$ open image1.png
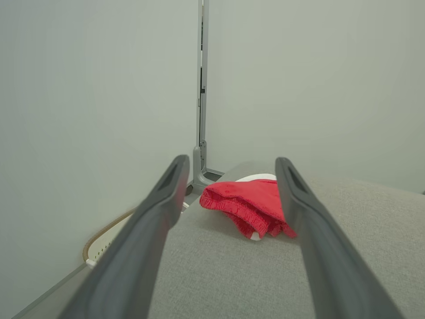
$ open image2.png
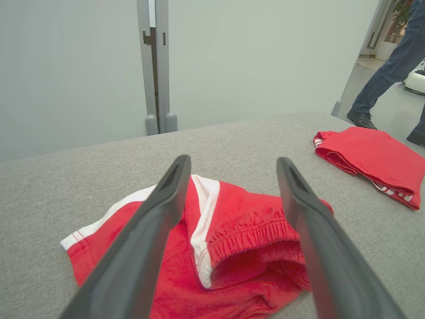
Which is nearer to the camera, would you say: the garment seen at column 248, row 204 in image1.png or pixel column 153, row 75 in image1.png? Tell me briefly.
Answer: The garment seen at column 248, row 204 in image1.png.
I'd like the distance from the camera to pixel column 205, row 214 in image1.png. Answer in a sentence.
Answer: It's 0.407 m away.
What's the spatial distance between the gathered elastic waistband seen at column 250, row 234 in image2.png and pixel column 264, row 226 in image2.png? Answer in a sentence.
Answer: I'd say 0.014 m.
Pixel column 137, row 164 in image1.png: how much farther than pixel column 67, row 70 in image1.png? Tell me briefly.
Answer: About 0.250 m further away.
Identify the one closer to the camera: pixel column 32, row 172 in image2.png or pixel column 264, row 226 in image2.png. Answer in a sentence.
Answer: Pixel column 264, row 226 in image2.png is nearer.
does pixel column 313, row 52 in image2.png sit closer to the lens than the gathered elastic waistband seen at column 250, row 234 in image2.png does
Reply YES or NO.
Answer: NO.
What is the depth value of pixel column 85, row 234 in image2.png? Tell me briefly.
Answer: Estimated at 0.216 m.
